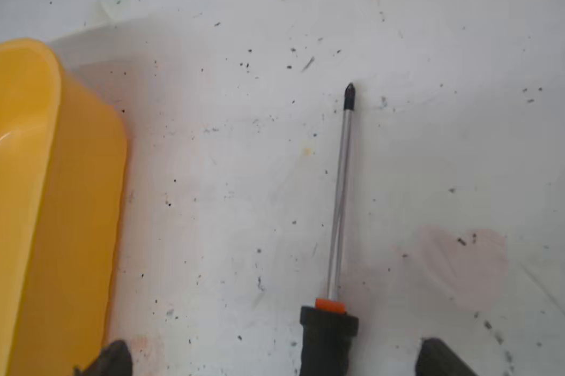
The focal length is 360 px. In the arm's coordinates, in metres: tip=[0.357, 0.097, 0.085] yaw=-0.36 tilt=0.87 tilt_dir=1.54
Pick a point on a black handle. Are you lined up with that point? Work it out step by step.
Black handle: at (327, 369)
Spot straight below the gripper: (333, 325)
Offset right in the picture: about -0.003 m
Offset up in the picture: about -0.016 m
Picture right, in the arm's axes = (cos(yaw), sin(yaw)) = (cos(-0.36), sin(-0.36)) = (0.936, -0.352)
Picture up, in the arm's axes = (-sin(yaw), cos(yaw)) = (0.352, 0.936)
Move = offset right * picture right + offset up * picture up = -0.003 * (0.936, -0.352) + (-0.016) * (0.352, 0.936) = (-0.008, -0.014) m
Goal = tip + move = (0.357, 0.097) + (-0.008, -0.014) = (0.349, 0.083) m
Distance to move = sqrt((-0.008)^2 + (-0.014)^2) = 0.016 m
Lined up (within 0.02 m)? 0.016 < 0.02, so yes
